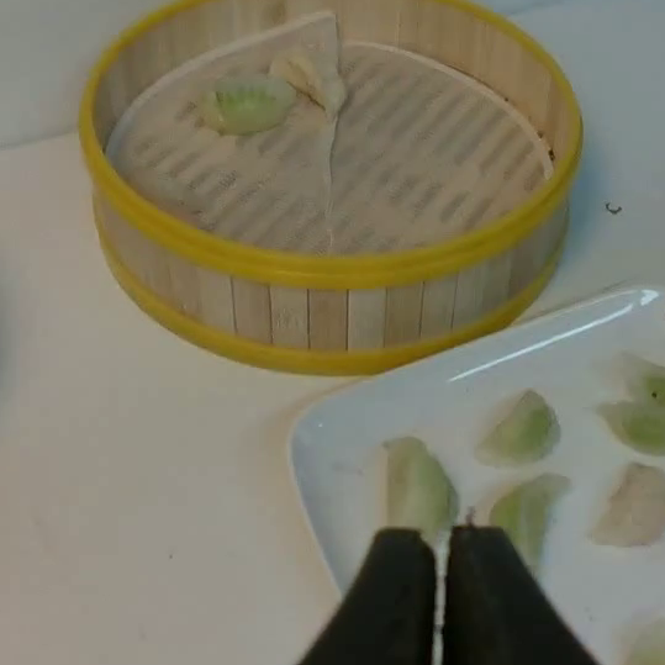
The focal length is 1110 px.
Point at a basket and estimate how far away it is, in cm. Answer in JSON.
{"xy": [384, 258], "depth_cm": 49.2}
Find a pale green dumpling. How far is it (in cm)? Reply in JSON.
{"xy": [521, 439], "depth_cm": 49.8}
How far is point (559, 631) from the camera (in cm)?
9.2
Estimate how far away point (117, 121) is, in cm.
59.7
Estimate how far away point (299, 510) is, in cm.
48.3
